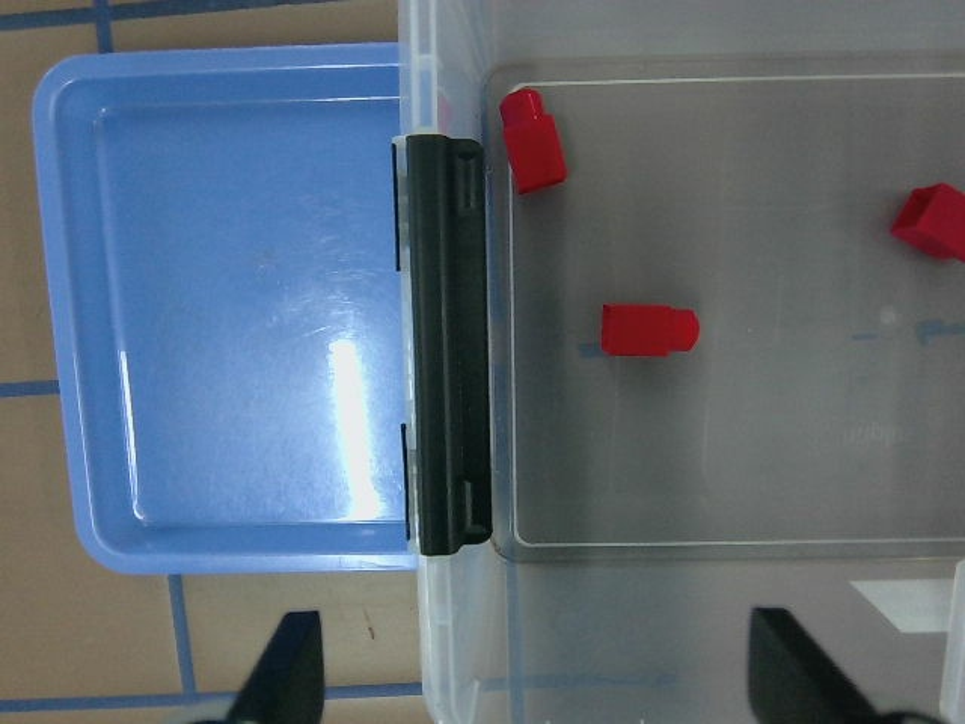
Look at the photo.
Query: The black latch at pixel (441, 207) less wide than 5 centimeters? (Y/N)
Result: Y
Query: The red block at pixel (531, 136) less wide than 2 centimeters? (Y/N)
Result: N
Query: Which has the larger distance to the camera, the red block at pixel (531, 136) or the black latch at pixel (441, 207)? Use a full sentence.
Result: As for the red block at pixel (531, 136) and the black latch at pixel (441, 207), the farther away is the red block.
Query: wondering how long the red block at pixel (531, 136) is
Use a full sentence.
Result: The longest measurement of the red block at pixel (531, 136) is around 6.1 centimeters.
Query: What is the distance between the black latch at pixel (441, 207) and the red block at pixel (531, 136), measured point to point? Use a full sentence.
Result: Taking depth into account, the black latch at pixel (441, 207) and the red block at pixel (531, 136) are 15.2 centimeters apart.
